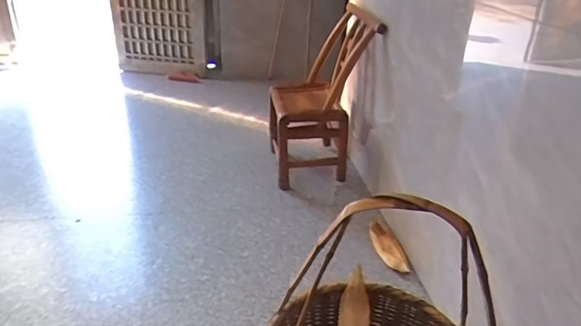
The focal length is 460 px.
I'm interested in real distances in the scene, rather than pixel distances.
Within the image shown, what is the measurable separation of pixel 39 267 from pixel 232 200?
2.029ft

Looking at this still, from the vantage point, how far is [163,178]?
1.714m

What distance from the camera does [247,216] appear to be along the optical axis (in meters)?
1.551

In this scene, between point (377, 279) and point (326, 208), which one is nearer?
point (377, 279)

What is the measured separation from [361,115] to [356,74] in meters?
0.204

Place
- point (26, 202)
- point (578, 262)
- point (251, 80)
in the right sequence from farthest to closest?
point (251, 80) > point (26, 202) > point (578, 262)

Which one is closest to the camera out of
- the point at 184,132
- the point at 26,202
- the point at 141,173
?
the point at 26,202

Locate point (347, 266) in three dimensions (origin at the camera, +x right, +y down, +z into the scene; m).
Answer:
(0.170, 0.307, 1.378)

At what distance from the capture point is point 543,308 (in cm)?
81.6

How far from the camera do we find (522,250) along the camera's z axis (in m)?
0.844

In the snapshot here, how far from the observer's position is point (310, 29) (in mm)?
2512

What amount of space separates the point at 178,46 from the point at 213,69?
9.96 inches

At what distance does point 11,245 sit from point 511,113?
1372mm

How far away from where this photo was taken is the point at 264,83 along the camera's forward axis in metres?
2.752

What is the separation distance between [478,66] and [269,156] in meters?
1.146

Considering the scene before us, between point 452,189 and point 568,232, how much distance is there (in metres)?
0.345

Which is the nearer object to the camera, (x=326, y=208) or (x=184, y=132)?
(x=326, y=208)

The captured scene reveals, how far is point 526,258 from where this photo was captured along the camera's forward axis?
0.837 meters

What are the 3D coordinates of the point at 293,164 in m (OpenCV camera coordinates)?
(0.010, 0.007, 1.734)

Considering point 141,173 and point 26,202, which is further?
point 141,173

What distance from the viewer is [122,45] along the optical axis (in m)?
2.529

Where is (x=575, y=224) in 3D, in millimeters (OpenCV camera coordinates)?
(457, 98, 743)

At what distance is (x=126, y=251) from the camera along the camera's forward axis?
1395 millimetres
